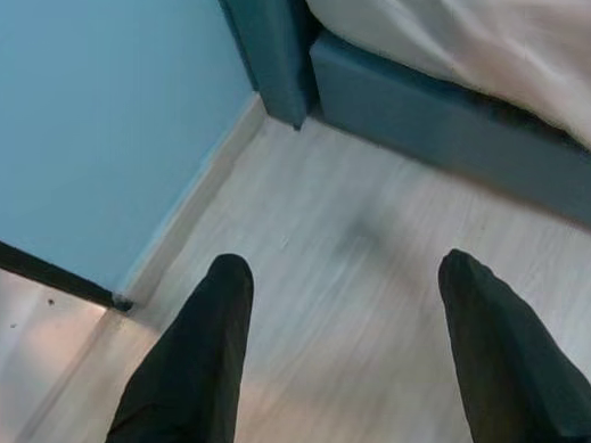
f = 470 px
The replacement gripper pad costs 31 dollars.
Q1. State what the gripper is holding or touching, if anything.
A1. Nothing

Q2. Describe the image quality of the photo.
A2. Somewhat blurry and soft

Q3. Does the pale wood floor at x=396, y=288 appear closer to the camera than the surface at x=431, y=29 in this picture? Return a boolean.
A3. false

Q4. How far away from the viewer does the surface at x=338, y=387 sit?
A4. 67.9 centimetres

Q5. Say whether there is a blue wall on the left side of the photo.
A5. Yes, there is a blue wall on the left.

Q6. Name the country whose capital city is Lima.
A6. Peru

Q7. Need depth of the surface at x=33, y=246 from the camera.
A7. 54.6 centimetres

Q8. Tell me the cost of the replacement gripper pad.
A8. The replacement gripper pad costs 31 dollars.

